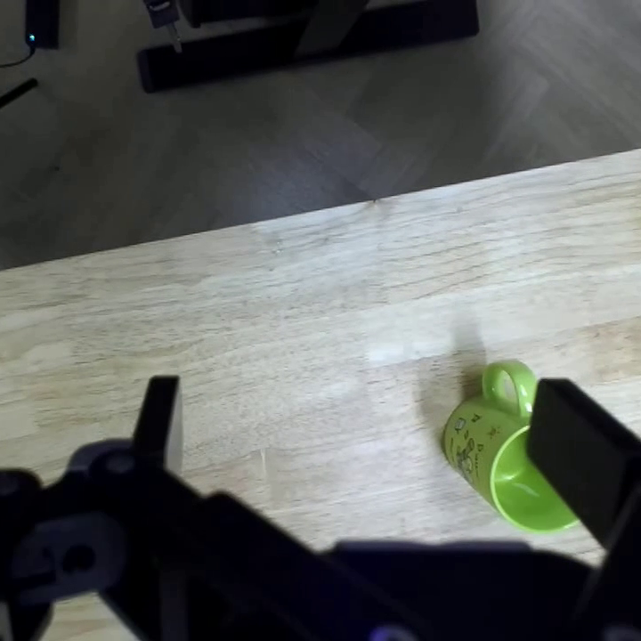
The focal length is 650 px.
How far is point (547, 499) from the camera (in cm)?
50.6
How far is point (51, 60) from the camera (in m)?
1.155
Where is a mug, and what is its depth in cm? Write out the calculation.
Position in the image: (489, 421)
Edge pixels: (481, 384), (523, 529)
Span in the image = sqrt((523 - 481)**2 + (529 - 384)**2) = 151 px
Real span ~ 11.9 cm
Depth = focal length * real span / span in the image = 650 * 11.9 / 151 = 51.2 cm
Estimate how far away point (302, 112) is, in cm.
118.6
